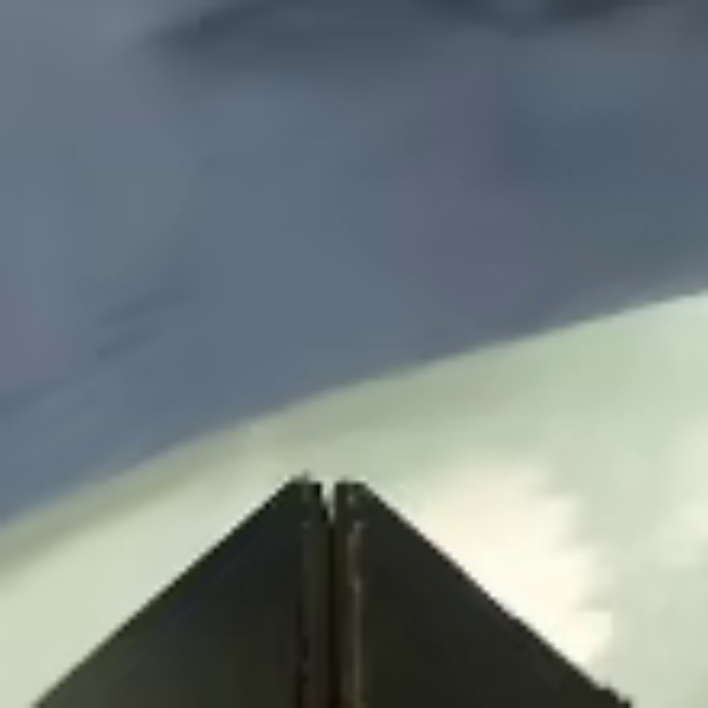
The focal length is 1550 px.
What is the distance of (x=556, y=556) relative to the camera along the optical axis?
1.413ft

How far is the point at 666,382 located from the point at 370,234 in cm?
13.9

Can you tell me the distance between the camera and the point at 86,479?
0.322 m

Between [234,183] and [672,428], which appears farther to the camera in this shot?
[672,428]

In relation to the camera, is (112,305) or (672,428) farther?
(672,428)

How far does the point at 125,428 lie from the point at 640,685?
20.4cm

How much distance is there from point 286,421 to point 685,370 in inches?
6.33

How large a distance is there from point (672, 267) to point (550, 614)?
0.103 metres

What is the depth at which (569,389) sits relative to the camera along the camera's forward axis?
1.421ft

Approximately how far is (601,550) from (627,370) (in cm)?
5.3

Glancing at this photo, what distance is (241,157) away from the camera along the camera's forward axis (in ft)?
1.108

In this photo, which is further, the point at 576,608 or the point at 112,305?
the point at 576,608

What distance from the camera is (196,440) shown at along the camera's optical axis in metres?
0.342

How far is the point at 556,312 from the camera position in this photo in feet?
1.348

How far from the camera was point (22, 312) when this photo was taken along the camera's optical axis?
1.010 ft

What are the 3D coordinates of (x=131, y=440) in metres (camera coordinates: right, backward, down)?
(-0.047, -0.329, 0.018)

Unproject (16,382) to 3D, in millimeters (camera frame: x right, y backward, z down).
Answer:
(-67, -308, 6)

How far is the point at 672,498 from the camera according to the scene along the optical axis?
1.538 feet

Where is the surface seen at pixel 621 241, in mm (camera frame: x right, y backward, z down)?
(73, -422, -31)

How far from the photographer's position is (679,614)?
1.547ft

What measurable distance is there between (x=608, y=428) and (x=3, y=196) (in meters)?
0.208
